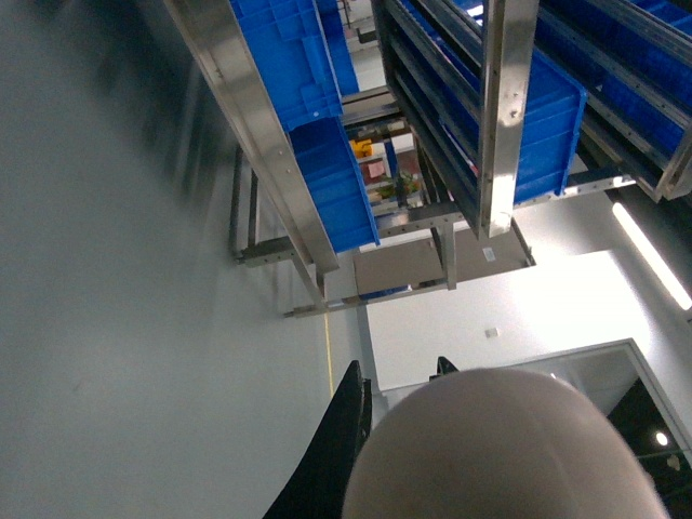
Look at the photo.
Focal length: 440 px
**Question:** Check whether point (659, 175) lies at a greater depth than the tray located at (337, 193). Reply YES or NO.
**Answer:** YES

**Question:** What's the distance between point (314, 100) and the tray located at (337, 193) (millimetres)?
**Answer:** 284mm

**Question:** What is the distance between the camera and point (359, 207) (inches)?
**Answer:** 49.1in

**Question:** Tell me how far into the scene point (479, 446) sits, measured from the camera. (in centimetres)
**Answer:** 6.7cm

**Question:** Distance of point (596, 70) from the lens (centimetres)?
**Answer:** 151.4cm

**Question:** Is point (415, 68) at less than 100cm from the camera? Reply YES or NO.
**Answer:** NO

